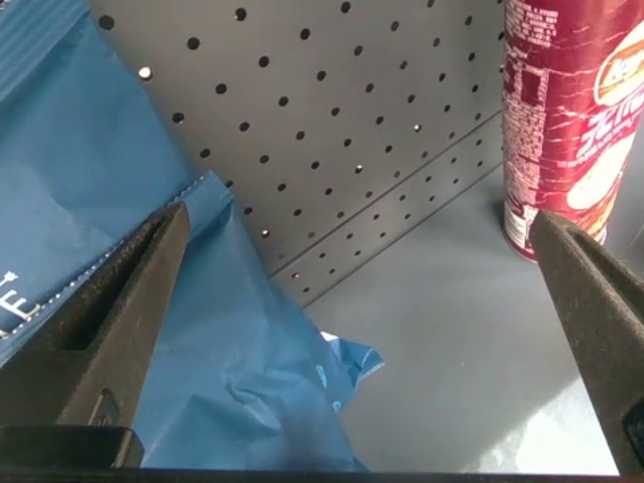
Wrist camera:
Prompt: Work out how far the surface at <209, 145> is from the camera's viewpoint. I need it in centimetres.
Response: roughly 22.8 cm

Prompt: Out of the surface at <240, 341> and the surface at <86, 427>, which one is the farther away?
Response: the surface at <240, 341>

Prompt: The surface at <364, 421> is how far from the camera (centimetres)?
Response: roughly 29.2 cm

